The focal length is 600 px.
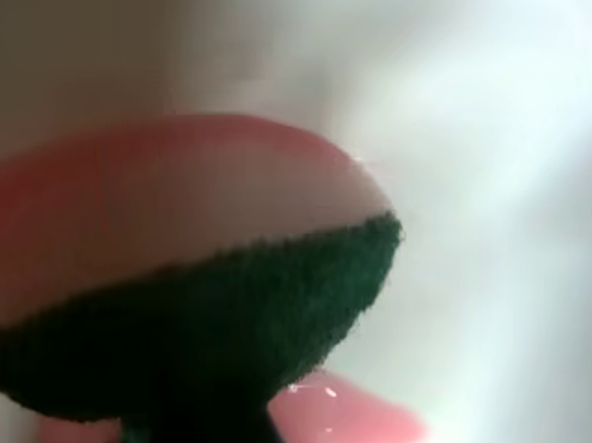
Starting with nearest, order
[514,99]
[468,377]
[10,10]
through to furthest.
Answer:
[10,10] < [514,99] < [468,377]

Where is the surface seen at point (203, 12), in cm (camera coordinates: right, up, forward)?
(-1.4, 3.1, 8.8)

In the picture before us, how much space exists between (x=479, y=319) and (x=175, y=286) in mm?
62

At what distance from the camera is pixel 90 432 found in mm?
104

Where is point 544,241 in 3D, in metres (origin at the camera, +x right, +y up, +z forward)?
(0.044, -0.004, 0.116)

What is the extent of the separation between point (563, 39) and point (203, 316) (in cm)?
7.1

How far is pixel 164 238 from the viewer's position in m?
0.092

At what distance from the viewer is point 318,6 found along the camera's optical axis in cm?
9.0

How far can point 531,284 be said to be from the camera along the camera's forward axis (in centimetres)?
12.0

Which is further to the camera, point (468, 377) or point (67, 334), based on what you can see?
point (468, 377)

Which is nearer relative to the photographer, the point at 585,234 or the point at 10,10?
the point at 10,10

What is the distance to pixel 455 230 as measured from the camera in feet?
0.365

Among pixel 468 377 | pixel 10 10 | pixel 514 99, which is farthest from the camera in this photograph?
pixel 468 377

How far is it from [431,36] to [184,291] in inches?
2.13

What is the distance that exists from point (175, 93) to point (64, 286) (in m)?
0.035

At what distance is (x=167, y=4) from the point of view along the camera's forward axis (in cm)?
8.6

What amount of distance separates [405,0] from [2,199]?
0.068 metres

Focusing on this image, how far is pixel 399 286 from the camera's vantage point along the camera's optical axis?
0.376ft

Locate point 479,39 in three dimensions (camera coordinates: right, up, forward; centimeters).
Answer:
(2.8, 2.8, 9.6)

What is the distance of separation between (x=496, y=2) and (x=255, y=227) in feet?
0.163

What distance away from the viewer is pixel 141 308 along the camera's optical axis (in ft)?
0.296

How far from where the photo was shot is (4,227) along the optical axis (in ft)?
0.296

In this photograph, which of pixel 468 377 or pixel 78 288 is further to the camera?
pixel 468 377
